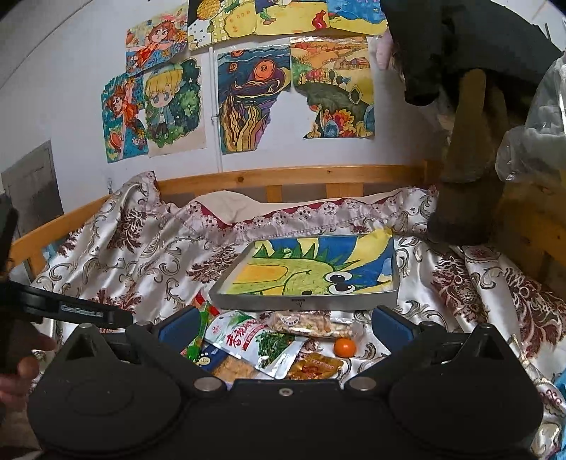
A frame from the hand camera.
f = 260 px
> What is the depth value of pixel column 496, row 197 in cm?
37.6 centimetres
> Which of these two is further from the camera: pixel column 245, row 188, pixel column 384, row 271?
pixel column 245, row 188
> How far away does pixel column 362, row 104 sit from the point where this was shot in cm?
75.8 centimetres
> Which one's further back, pixel column 321, row 80 or pixel column 434, row 397?
pixel column 321, row 80
> How far is pixel column 391, row 240 from where the picture was taken in cm?
55.4 centimetres
> distance pixel column 434, row 397 and pixel column 321, row 80
[cm]
90.4 centimetres
